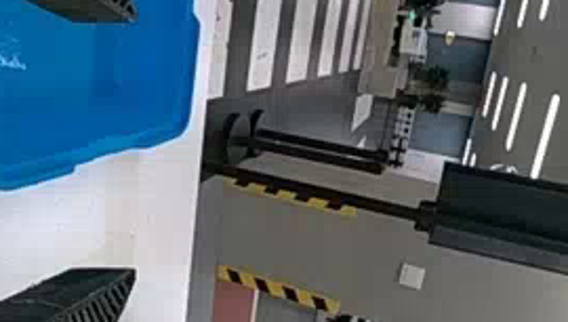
the spot at x=198, y=251 depth (from camera):
8.6 ft
the spot at x=186, y=169 depth (from camera):
2.2 ft
the spot at x=278, y=274 depth (from camera):
9.1 ft
